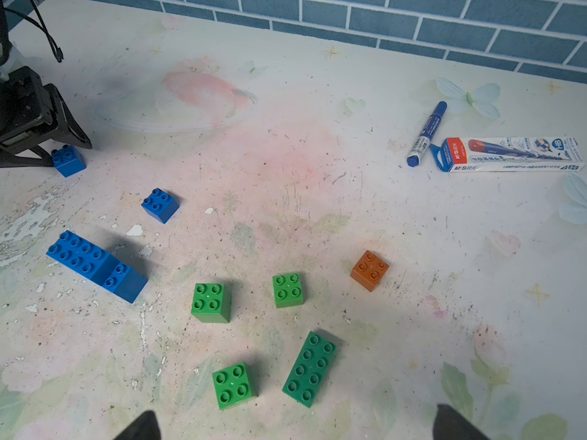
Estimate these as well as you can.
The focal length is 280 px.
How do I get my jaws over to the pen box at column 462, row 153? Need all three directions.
23.7 centimetres to the right, 3.4 centimetres up, 35.0 centimetres forward
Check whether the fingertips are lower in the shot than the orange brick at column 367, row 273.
Yes
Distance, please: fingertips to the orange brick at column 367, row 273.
24.7 centimetres
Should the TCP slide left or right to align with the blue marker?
Right
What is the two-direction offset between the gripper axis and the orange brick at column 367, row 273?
8.7 centimetres to the right, 7.2 centimetres down
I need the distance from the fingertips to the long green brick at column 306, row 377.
19.6 centimetres
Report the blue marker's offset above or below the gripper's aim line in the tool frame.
7.1 centimetres up
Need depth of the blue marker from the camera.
41.2 centimetres
